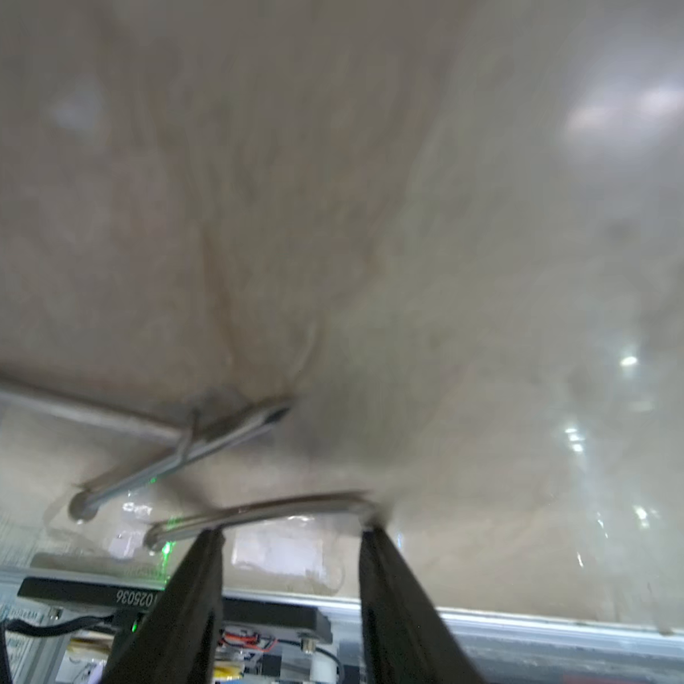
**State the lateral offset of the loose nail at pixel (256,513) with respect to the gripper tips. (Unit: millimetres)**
10 millimetres left.

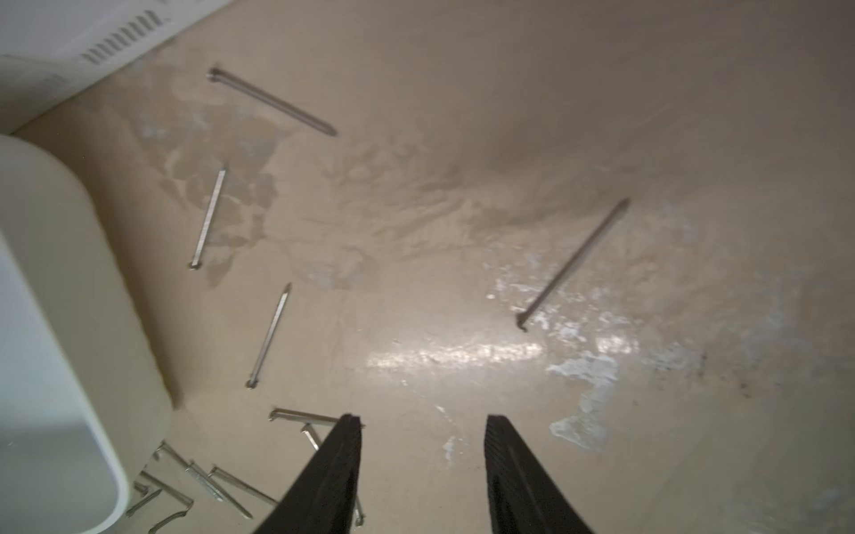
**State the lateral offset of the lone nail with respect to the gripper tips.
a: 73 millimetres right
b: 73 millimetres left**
a: 73 millimetres right

